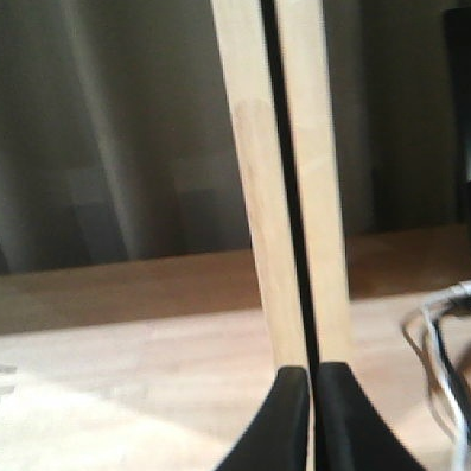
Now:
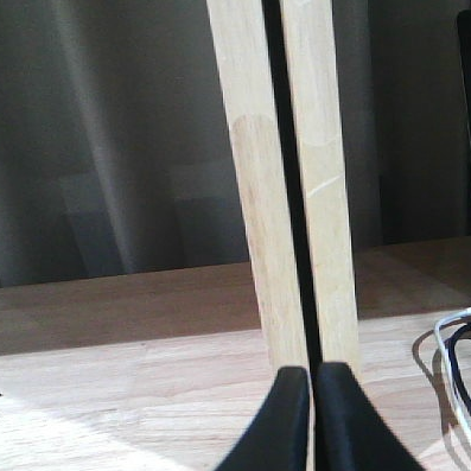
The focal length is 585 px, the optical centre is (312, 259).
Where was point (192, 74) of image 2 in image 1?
[194, 69]
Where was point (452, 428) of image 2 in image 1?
[437, 397]
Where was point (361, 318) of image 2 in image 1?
[353, 298]
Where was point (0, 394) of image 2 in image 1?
[15, 369]
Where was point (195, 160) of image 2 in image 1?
[196, 153]
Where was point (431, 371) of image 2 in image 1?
[419, 347]
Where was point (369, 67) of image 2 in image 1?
[363, 63]
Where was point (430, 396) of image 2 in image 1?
[417, 369]
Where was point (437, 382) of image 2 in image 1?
[424, 356]
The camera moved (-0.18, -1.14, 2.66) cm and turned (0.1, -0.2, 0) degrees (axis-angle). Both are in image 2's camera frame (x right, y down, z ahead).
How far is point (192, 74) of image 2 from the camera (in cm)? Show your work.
In image 1: (194, 69)
Lens distortion: small
With the camera's turn undone = (194, 69) rotated by (-0.1, 0.2, 0) degrees = (196, 70)
Disparity in x = 196 − 192 = 4 px, too small to triangulate
Depth by eye ≈ 57.7 cm
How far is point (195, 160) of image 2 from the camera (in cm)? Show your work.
In image 1: (196, 153)
Lens distortion: small
With the camera's turn undone = (196, 153) rotated by (-0.1, 0.2, 0) degrees = (198, 154)
Disparity in y = 154 − 160 = -6 px, too small to triangulate
Depth by eye ≈ 61.2 cm
